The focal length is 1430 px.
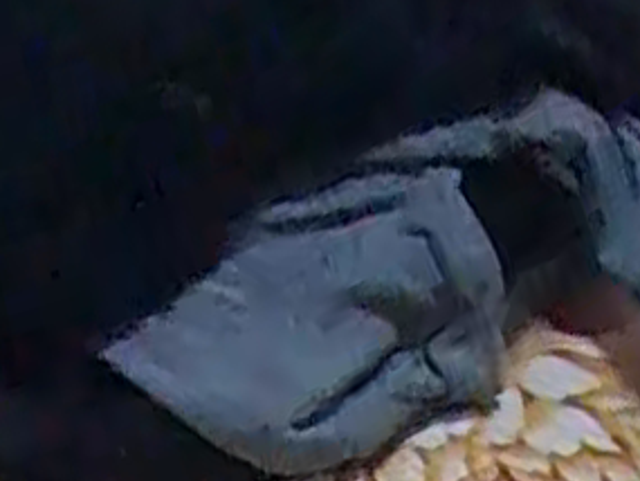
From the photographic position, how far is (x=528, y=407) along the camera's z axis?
0.75m

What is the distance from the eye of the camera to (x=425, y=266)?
0.73 metres

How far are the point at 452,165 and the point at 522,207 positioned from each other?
4.2cm

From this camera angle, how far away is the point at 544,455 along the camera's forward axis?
725 millimetres

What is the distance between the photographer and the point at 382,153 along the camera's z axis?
2.421 ft

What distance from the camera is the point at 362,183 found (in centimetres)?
73.4

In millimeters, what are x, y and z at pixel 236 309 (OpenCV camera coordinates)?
(-41, 34, 702)

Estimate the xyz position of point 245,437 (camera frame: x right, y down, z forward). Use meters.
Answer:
(-0.036, 0.096, 0.698)

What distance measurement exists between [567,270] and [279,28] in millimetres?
208

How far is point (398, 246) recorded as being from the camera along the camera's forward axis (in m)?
0.73

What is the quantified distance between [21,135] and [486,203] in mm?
249

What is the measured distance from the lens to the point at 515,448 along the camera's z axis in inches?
28.68

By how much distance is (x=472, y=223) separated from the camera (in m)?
0.74

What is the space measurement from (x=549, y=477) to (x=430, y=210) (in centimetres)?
14.8

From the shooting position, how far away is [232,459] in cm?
69.7

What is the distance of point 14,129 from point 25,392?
0.522ft

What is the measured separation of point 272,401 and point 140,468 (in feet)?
0.24

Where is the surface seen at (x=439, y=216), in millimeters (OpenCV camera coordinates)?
(61, -12, 737)
